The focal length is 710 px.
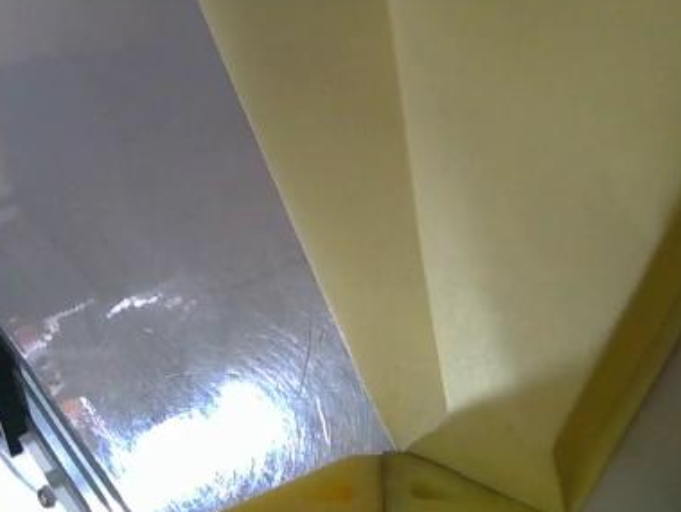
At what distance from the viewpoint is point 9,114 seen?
0.179 m

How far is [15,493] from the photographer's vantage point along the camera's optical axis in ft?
1.481

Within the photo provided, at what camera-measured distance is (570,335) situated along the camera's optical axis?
0.065 meters

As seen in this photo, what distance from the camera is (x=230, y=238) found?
0.109 meters

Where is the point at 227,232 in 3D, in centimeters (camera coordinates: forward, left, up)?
(10.9, 1.7, 0.4)

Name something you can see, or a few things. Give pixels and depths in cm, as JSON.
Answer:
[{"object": "folded paper", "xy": [561, 132], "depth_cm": 5.8}]

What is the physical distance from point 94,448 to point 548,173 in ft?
0.706

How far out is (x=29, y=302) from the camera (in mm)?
237

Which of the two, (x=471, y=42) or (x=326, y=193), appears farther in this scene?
(x=326, y=193)

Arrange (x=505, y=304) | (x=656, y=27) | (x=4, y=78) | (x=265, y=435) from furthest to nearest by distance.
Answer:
(x=4, y=78)
(x=265, y=435)
(x=505, y=304)
(x=656, y=27)

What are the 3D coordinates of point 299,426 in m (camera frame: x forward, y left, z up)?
(0.114, 0.006, -0.027)

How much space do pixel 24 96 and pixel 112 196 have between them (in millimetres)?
43

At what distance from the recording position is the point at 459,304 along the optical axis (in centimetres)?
7.5

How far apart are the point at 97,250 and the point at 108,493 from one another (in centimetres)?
12.0

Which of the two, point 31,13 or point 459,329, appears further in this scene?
point 31,13

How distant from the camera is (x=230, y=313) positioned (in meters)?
0.118

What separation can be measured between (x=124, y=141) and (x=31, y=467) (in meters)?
0.276

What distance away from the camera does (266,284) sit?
0.105m
